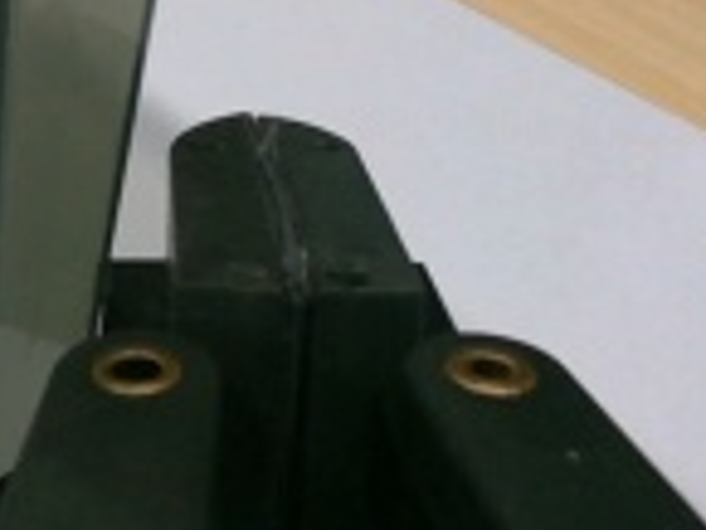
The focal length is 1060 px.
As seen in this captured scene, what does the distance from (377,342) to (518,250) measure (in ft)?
0.493

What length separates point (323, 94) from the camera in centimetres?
24.9

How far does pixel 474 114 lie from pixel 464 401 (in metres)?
0.185

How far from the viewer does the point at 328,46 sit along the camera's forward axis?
0.260 m

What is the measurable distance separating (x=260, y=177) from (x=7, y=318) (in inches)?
1.01

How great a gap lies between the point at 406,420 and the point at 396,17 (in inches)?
8.27

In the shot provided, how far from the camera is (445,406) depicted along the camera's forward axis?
0.233 feet

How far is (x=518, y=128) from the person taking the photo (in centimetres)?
25.0

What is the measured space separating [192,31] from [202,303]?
190 millimetres

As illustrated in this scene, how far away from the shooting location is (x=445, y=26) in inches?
10.61

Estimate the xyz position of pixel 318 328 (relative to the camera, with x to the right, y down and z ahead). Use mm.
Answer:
(-3, 4, 79)

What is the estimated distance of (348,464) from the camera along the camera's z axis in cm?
8.3

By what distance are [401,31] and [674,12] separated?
0.101 metres

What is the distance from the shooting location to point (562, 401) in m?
0.072

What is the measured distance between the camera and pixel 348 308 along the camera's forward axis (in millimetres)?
79

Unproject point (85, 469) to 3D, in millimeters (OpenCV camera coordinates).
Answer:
(-16, 12, 61)

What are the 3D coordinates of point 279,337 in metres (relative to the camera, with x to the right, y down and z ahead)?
(-0.006, 0.005, 0.079)

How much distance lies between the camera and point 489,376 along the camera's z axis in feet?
0.246
